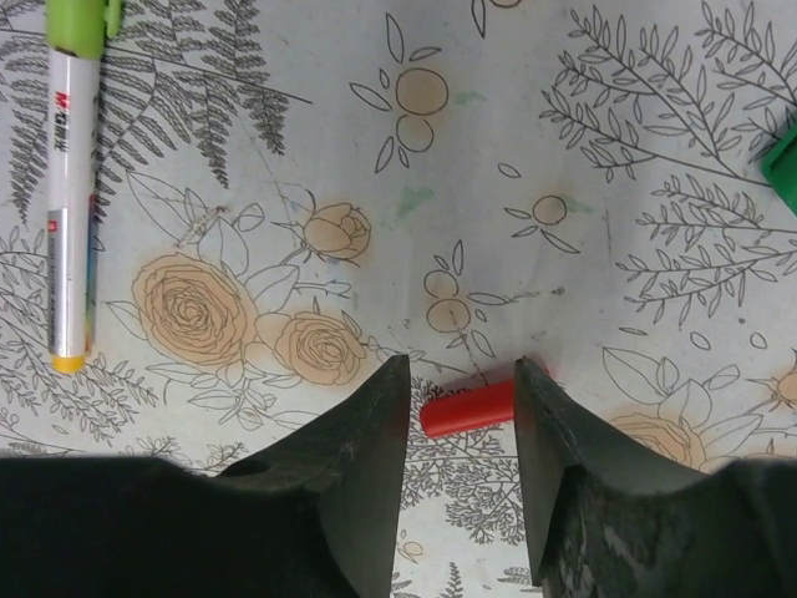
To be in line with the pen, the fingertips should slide 90 mm to the left.
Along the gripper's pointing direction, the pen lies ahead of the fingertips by 46 mm.
